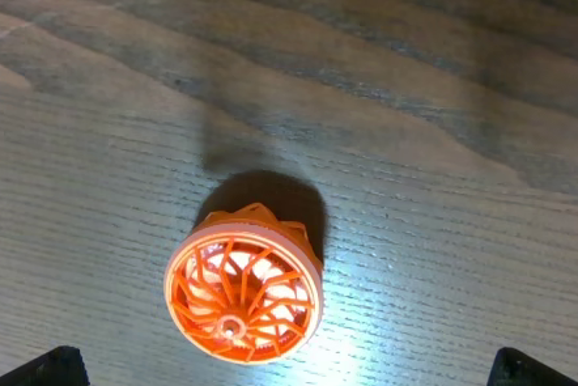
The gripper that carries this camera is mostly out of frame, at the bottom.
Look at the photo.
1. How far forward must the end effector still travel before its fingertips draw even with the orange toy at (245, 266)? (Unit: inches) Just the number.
1.5
